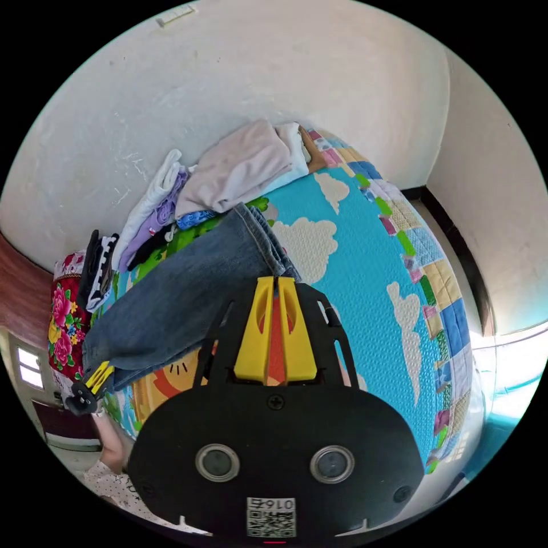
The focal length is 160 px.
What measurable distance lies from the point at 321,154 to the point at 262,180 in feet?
0.652

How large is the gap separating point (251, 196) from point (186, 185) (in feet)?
0.795

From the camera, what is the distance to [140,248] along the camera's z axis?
1.509 feet

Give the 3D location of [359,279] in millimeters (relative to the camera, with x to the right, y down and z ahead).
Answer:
(135, 1, 242)

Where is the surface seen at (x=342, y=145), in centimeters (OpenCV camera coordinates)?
(22.5, -45.3, 40.8)

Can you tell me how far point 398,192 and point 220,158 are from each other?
55.2 centimetres

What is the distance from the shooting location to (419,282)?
203mm

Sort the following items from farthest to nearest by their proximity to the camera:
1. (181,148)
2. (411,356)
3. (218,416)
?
(181,148) > (411,356) > (218,416)

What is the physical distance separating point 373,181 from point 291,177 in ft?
0.720

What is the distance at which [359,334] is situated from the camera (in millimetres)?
214

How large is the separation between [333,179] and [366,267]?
0.248 meters

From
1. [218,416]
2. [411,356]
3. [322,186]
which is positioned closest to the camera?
[218,416]

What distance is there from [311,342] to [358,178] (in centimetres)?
41.0

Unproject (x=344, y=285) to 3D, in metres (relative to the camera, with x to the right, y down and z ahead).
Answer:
(0.110, 0.010, 0.248)

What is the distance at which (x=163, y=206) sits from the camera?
42.4cm

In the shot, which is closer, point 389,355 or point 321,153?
point 389,355

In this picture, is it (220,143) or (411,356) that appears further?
(220,143)

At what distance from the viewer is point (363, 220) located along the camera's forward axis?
0.904 feet

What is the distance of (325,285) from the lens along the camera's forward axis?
26.0 cm

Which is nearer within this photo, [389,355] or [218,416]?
[218,416]

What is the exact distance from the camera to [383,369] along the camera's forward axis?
0.599ft

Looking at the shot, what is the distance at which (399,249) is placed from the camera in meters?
0.231

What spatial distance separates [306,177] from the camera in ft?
1.239
